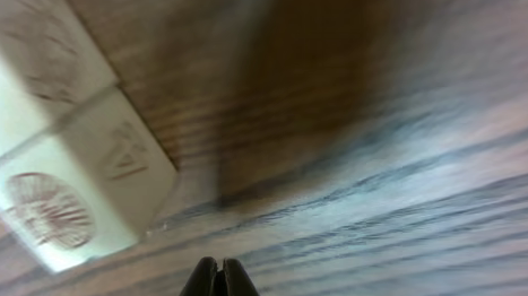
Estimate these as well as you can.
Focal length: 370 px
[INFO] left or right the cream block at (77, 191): left
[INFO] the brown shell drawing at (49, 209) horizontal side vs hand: left
